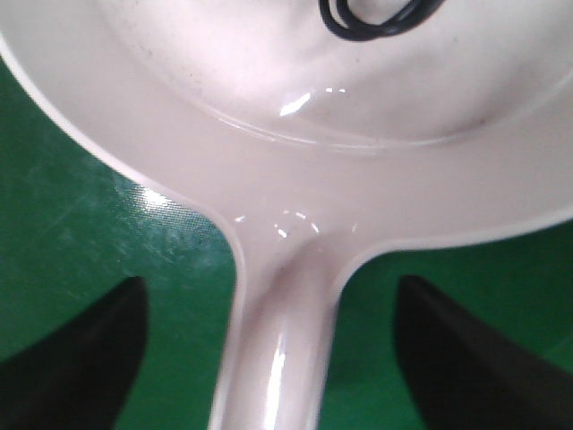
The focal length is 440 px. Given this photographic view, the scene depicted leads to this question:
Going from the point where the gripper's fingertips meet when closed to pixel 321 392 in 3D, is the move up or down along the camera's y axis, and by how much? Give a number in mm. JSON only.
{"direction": "down", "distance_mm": 64}

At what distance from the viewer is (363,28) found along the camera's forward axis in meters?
0.137

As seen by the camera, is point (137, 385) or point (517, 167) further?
point (137, 385)

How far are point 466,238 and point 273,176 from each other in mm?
60

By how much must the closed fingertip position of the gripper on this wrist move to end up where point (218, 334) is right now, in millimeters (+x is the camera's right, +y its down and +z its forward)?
(-26, 36, 90)

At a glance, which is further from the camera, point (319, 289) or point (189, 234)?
point (189, 234)

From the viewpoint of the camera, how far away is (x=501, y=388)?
7.1 cm

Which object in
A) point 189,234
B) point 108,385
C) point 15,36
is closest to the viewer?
point 108,385

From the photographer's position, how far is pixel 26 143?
7.74 inches

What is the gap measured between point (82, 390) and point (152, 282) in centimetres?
13.1

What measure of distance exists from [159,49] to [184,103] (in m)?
0.023

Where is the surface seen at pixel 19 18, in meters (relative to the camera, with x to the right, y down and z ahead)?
(-0.078, -0.054, 0.137)

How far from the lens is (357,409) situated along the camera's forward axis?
0.693 ft

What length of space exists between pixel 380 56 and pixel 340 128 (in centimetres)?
3.0

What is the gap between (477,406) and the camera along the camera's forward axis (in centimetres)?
7.9

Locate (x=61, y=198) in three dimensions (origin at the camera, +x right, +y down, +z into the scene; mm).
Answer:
(-96, 1, 202)

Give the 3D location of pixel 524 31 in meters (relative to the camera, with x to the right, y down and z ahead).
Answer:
(0.088, -0.057, 0.156)

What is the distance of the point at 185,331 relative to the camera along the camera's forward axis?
0.212 m

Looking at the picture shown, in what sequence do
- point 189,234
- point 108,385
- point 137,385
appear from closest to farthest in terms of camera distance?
point 108,385, point 189,234, point 137,385

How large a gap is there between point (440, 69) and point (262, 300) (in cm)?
10.8

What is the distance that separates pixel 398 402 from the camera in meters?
0.207

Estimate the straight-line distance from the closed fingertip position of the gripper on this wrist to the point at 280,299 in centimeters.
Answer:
0.8

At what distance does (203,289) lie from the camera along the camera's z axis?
20.5 centimetres

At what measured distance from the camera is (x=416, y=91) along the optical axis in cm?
16.6

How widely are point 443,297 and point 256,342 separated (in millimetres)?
47

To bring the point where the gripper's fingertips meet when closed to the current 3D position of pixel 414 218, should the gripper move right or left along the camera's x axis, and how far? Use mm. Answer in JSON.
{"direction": "right", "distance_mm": 38}

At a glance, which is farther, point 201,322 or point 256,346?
point 201,322
